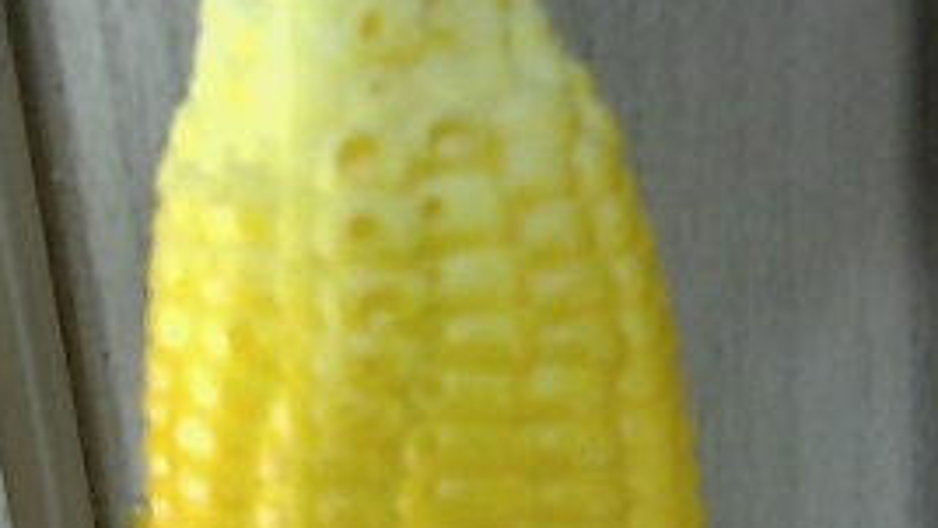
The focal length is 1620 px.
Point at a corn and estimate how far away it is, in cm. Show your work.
Location: (425, 519)
Edge pixels: (150, 493), (688, 426)
Span in the image = √((688 - 150)² + (493 - 426)²) = 542 px
Physical span ≈ 4.1 cm
Depth = focal length × physical span / span in the image = 1620 × 4.1 / 542 = 12.3 cm
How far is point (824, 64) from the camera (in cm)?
15.9
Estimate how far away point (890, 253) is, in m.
0.162
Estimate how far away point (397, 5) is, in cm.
11.4
